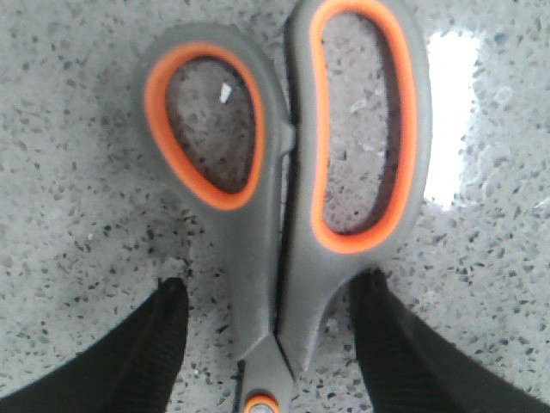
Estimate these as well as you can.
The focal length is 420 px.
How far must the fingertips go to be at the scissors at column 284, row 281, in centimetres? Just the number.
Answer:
0.8
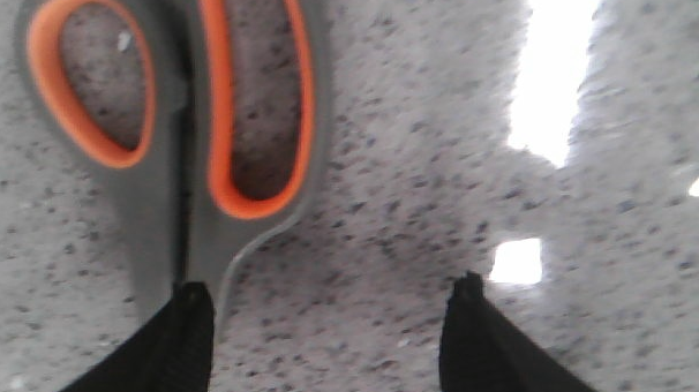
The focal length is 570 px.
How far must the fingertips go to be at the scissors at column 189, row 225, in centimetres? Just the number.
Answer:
4.9
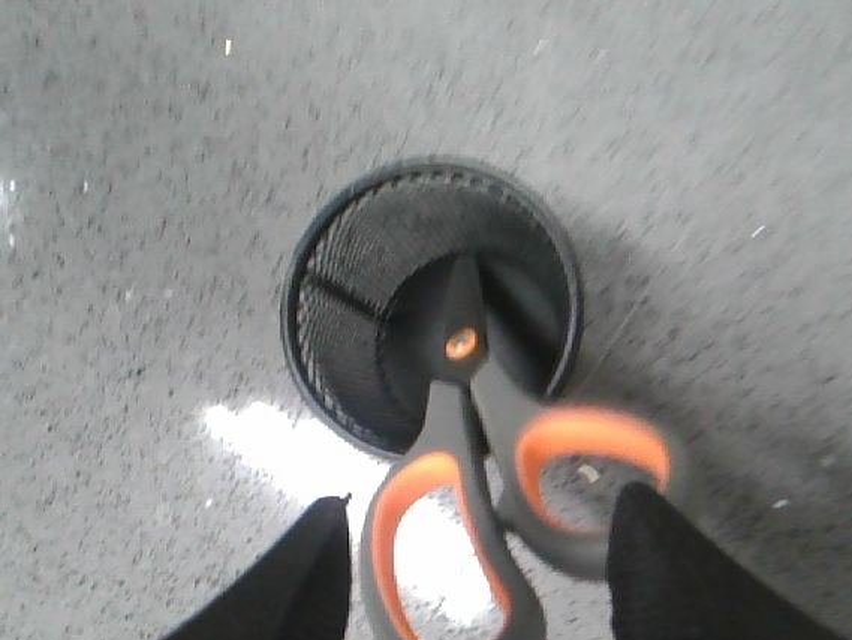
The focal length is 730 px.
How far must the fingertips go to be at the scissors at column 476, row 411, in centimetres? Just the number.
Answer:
7.2
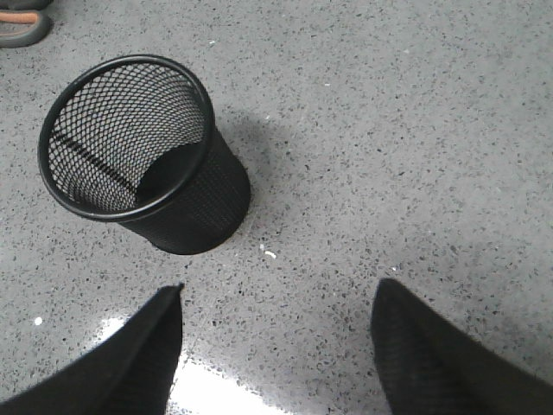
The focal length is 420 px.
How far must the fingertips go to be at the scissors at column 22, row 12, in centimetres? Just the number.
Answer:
39.2
